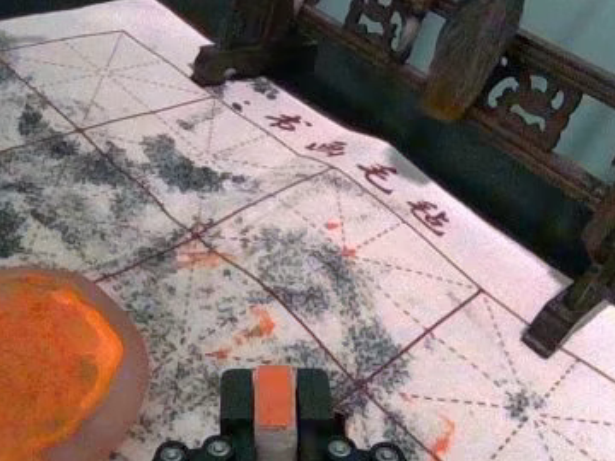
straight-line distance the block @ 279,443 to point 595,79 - 9 in
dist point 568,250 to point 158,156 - 9 in
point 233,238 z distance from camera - 12 in
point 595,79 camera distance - 12 in
